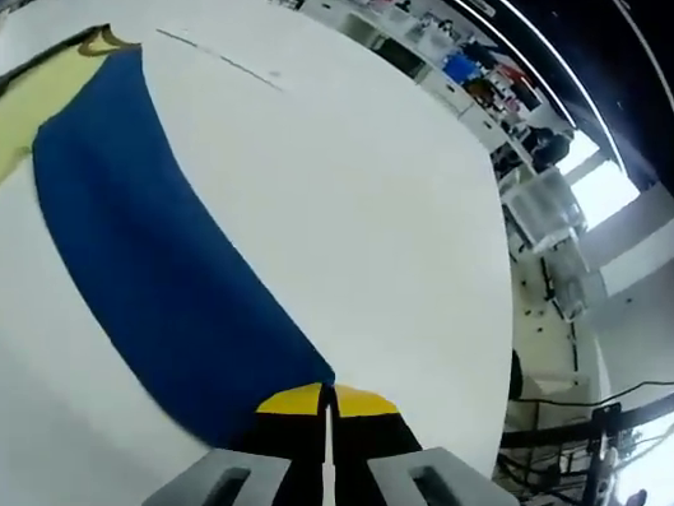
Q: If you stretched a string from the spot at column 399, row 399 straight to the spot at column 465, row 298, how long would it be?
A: ~15.3 cm
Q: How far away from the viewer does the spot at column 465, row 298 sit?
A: ~27.9 cm
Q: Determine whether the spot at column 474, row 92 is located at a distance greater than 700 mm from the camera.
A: Yes
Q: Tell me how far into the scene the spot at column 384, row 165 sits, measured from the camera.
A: ~32.1 cm
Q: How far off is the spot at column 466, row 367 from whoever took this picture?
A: ~23.1 cm
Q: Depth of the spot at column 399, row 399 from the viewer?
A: ~17.8 cm
